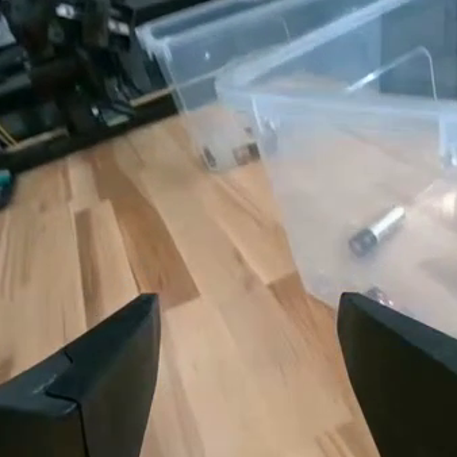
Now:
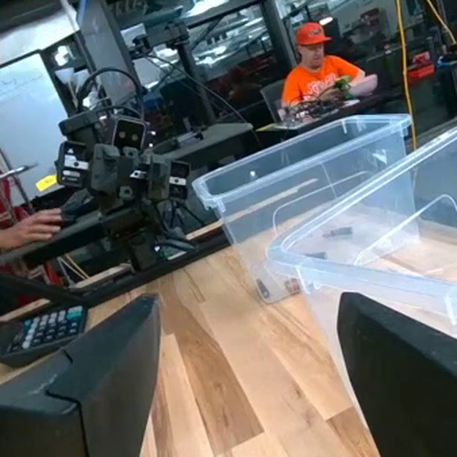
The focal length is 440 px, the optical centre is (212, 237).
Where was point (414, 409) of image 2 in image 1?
on the gripper
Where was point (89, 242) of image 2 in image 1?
[21, 107]
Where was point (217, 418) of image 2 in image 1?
[151, 282]
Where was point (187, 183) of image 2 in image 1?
[130, 30]
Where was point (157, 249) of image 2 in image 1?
[96, 112]
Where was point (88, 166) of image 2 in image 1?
out of view
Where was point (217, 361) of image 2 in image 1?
[154, 228]
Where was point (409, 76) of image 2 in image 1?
out of view
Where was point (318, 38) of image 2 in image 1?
out of view
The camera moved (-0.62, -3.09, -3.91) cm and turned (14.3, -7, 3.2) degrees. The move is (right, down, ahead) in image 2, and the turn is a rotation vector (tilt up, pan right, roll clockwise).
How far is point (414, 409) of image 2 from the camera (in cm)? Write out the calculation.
Same point in image 1: it moves with the camera, so can't triangulate
Depth by eye ≈ 7.3 cm
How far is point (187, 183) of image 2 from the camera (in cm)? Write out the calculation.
Same point in image 1: (130, 30)
Lens distortion: small
Without the rotation = (130, 30) rotated by (-14.3, 7, -3.2) degrees = (182, 157)
Parallax in y = 157 - 183 = -26 px
Pixels from centre = 157 - 237 = -80 px
Depth = (focal length · move down - pixels from centre · move ahead) / parallax = (440 · (-3.09) - (-80) · (-3.91)) / (-26) = (-1359.6 - 312.8) / (-26) = -1672.4 / (-26) = 64.3 cm
